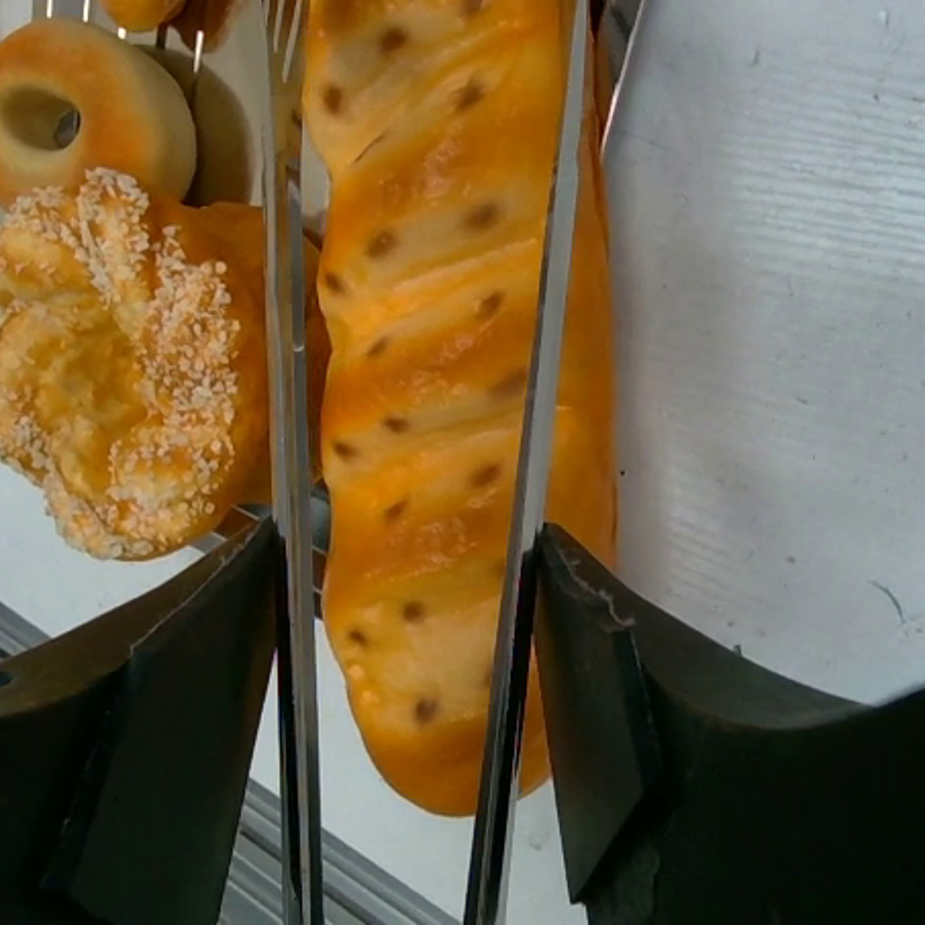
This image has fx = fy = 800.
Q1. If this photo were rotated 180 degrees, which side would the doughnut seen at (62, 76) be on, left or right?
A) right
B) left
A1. A)

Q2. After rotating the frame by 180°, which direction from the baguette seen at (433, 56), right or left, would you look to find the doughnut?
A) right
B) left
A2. A)

